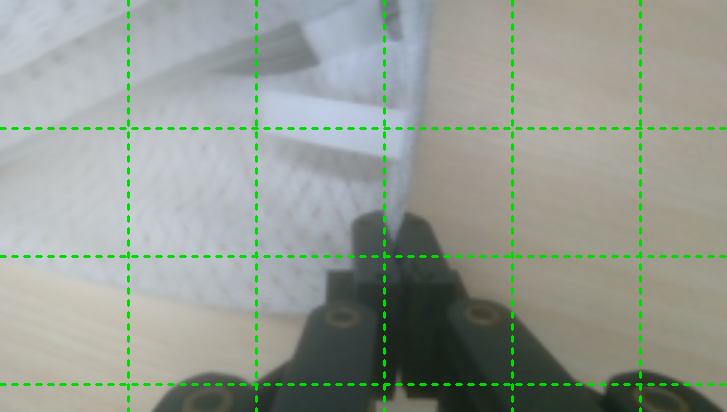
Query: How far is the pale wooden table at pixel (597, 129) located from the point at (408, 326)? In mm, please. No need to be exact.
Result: 94 mm
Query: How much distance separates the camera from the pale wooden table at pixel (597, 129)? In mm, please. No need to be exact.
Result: 132 mm
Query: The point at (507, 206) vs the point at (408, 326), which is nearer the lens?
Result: The point at (408, 326)
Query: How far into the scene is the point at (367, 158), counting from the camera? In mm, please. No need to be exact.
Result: 132 mm
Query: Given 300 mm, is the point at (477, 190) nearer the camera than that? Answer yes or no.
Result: Yes
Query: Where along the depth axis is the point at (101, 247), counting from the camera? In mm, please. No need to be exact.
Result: 138 mm
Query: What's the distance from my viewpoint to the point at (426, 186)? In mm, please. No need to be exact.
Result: 135 mm
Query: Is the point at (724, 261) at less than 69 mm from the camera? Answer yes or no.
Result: No
